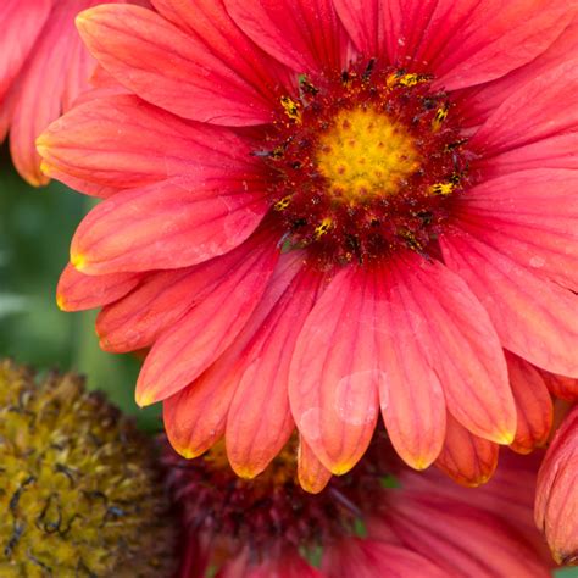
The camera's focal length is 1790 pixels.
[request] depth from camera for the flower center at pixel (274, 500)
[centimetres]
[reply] Maybe 24.0 centimeters.
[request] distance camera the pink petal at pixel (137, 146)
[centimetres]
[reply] The camera is 20.6 centimeters from the pink petal at pixel (137, 146).
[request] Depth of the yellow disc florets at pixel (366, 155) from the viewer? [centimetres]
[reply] It's 22.0 centimeters away.
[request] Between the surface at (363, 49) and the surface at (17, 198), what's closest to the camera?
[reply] The surface at (363, 49) is nearer.
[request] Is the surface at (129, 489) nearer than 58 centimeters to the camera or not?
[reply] Yes
